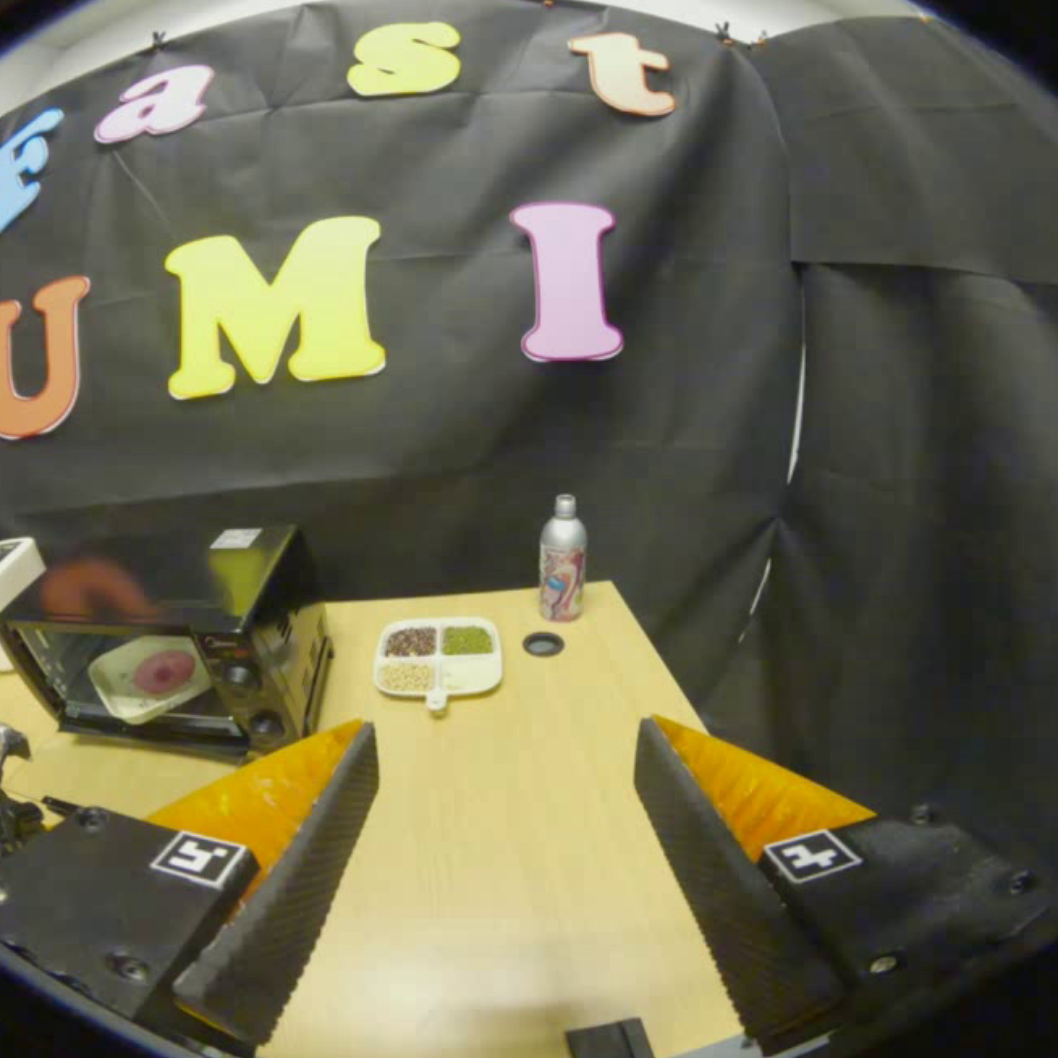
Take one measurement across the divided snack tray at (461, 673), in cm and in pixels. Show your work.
Real span ≈ 15.6 cm
Edges: (374, 665), (500, 661)
Span in the image = √((500 − 374)² + (665 − 661)²) = 126 px
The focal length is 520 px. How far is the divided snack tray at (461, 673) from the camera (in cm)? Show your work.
Distance = focal length × real span / span in the image = 520 × 15.6 / 126 = 64.4 cm
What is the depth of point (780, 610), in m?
0.956
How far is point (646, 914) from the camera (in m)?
0.290
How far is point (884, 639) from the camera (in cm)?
68.5
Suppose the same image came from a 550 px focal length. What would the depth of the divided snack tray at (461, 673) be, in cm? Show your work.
Distance = focal length × real span / span in the image = 550 × 15.6 / 126 = 68.1 cm
